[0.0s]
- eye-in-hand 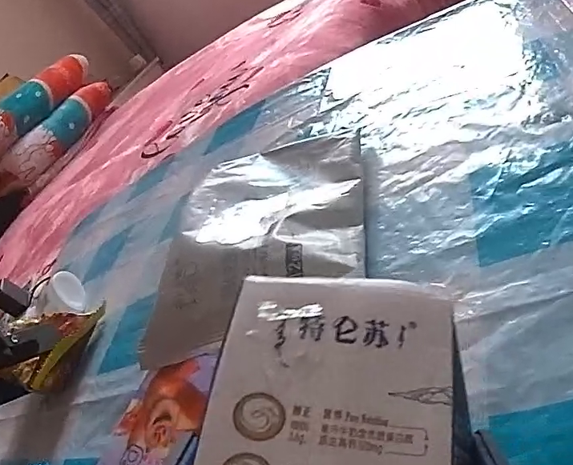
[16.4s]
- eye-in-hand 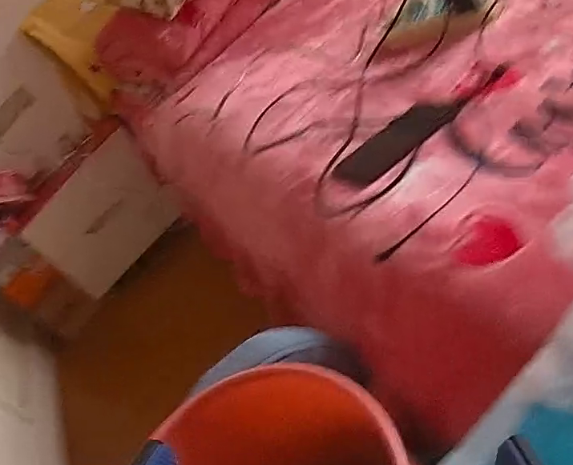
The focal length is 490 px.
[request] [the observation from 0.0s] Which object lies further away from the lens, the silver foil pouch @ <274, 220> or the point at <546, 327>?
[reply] silver foil pouch @ <274, 220>
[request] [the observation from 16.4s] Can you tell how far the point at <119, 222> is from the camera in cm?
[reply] 166.0
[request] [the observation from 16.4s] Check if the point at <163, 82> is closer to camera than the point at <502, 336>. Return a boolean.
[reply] False
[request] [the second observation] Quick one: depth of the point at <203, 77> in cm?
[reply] 125.3
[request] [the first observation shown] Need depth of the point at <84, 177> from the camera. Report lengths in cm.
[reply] 137.0
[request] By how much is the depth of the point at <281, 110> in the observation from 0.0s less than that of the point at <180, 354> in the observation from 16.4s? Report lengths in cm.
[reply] 91.7
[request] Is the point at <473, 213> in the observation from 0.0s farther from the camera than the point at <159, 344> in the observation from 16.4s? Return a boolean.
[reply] False
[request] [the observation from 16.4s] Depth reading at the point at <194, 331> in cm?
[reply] 134.1
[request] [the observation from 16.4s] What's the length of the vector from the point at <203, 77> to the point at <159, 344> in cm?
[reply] 76.7
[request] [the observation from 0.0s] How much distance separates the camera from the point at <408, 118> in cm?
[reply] 26.4
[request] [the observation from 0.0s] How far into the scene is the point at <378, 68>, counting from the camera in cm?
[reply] 34.3
